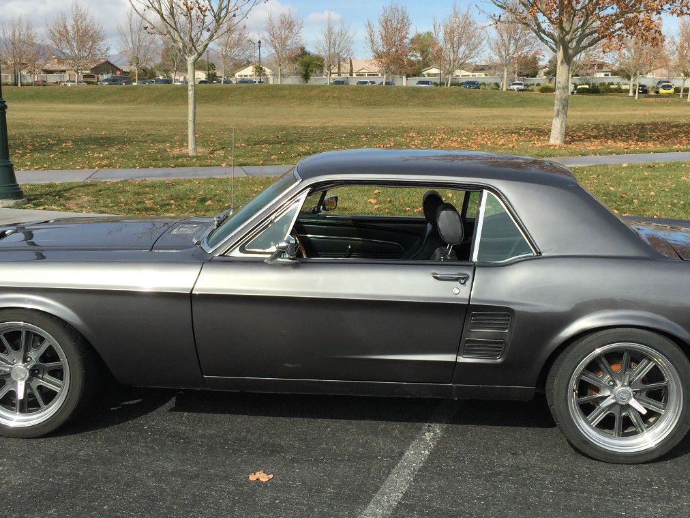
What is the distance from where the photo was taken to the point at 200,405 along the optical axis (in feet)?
14.3

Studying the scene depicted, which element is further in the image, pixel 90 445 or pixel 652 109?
pixel 652 109

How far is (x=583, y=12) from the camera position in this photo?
759 inches

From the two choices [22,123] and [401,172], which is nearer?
[401,172]

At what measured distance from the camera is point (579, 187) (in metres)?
3.88

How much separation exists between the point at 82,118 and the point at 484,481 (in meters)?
36.0

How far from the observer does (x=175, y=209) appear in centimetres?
1053

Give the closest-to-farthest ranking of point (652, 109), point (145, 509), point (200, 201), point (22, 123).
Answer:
point (145, 509) < point (200, 201) < point (22, 123) < point (652, 109)

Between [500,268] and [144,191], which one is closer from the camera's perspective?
[500,268]

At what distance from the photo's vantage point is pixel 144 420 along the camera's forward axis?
164 inches

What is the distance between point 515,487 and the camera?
138 inches

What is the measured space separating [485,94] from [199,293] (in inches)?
2708

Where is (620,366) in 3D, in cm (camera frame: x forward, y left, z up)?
(368, -129, -50)

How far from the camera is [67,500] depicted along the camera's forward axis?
11.0 feet

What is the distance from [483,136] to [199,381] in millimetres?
21544

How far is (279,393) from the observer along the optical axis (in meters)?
4.08

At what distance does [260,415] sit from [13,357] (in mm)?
1261

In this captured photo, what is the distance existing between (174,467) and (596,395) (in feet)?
6.46

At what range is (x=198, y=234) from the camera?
4220 millimetres

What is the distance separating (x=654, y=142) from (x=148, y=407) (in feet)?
67.5

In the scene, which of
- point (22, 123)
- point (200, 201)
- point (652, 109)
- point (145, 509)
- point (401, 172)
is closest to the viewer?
point (145, 509)

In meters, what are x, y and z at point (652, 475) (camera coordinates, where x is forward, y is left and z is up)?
(3.65, -1.41, -0.99)

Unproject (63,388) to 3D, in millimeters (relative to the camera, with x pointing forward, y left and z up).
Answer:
(3852, 1350, -619)
